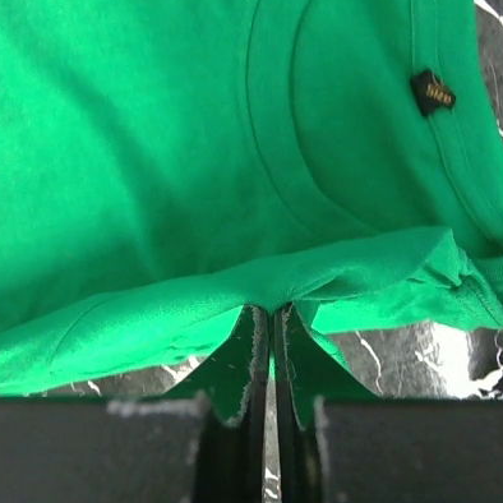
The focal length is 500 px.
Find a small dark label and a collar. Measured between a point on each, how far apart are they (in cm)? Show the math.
Small dark label: at (433, 91), depth ≈ 19.9 cm
Collar: at (268, 129), depth ≈ 21.9 cm
Difference in the image plane ≈ 6.7 cm
Depth difference = 21.9 - 19.9 = 2.0 cm
Total distance = sqrt(difference in the image plane^2 + depth difference^2) = sqrt(6.7^2 + 2.0^2) = 7.0 cm
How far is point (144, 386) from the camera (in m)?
0.318
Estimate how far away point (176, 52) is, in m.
0.207
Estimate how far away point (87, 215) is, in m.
0.252
